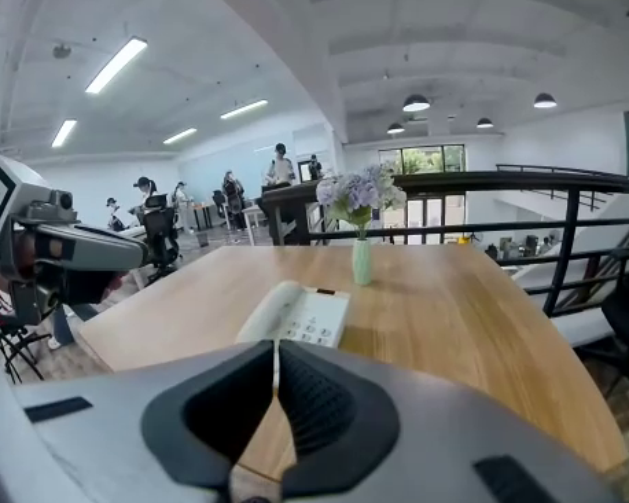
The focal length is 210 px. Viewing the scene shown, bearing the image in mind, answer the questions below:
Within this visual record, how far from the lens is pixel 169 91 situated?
2830 millimetres

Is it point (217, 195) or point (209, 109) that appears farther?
point (217, 195)

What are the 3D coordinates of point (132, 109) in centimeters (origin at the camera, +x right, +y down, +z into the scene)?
(-380.4, -309.0, 278.6)

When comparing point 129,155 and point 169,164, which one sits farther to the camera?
point 169,164

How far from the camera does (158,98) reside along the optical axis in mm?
2879

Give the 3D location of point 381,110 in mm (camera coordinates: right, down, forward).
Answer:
(1977, -3808, 5011)

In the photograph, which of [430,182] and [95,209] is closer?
[430,182]

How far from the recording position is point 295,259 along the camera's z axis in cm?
81.3

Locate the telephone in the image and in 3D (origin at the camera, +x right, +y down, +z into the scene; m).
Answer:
(295, 314), at (-0.034, 0.121, 0.393)

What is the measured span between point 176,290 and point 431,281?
808 mm

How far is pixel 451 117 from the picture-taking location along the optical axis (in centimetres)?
487.2

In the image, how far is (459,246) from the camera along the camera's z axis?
73.3cm

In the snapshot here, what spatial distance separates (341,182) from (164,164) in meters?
6.827

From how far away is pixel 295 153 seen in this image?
16.704ft

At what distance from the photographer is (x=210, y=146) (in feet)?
16.447

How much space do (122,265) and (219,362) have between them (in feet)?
0.427

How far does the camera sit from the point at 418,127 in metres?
5.355

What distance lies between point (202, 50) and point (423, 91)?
4.916 meters
